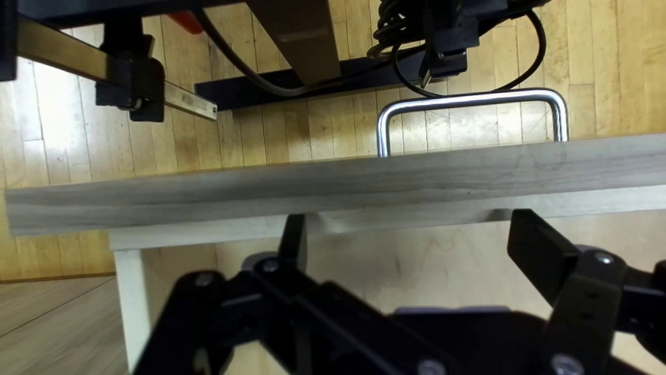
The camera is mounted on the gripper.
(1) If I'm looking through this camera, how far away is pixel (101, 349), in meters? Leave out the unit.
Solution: 0.526
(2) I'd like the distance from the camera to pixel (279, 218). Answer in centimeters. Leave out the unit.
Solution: 16.9
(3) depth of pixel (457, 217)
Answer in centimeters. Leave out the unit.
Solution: 16.8
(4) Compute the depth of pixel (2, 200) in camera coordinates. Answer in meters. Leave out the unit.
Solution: 1.008
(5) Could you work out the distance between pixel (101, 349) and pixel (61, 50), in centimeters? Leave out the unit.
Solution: 48.8
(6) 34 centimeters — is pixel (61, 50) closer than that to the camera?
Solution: Yes
